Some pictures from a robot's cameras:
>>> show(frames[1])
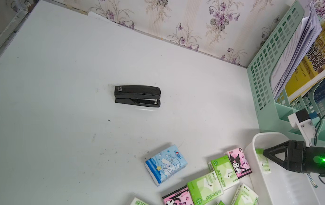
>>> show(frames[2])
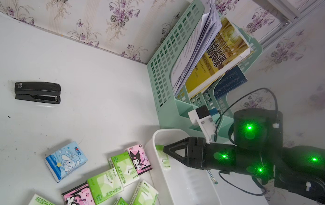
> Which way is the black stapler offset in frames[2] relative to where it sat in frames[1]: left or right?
left
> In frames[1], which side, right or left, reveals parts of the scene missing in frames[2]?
left
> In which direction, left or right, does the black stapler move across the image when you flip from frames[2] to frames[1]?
right
